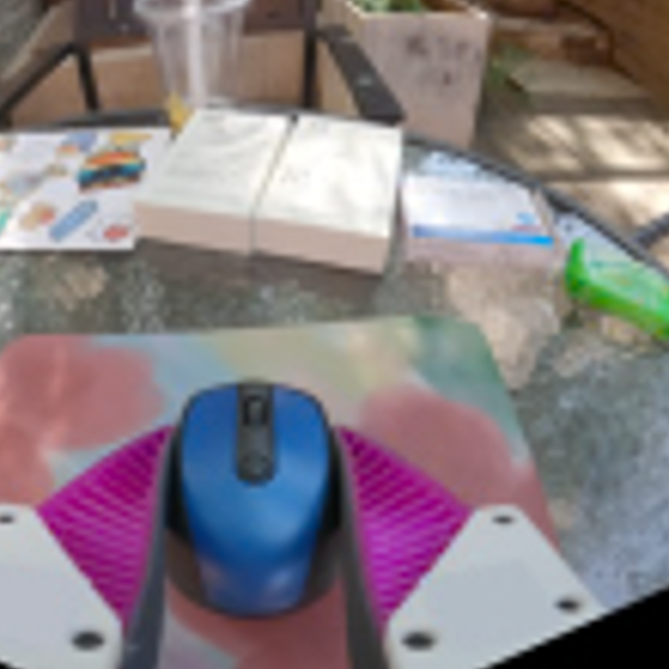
<question>Depth of point [294, 57] from the viewer?</question>
<answer>177.4 centimeters</answer>
<question>How far into the scene is point [404, 410], counting from the camera?</question>
<answer>24.8 centimeters</answer>
<question>Give me the range from the camera to point [647, 203].</question>
<answer>167.4 centimeters</answer>
<question>Which has more distance from the camera: point [599, 380] or point [27, 489]?</question>
<answer>Point [599, 380]</answer>
<question>Is it point [33, 9] or point [130, 191] that's farther from the camera?</question>
<answer>Point [33, 9]</answer>
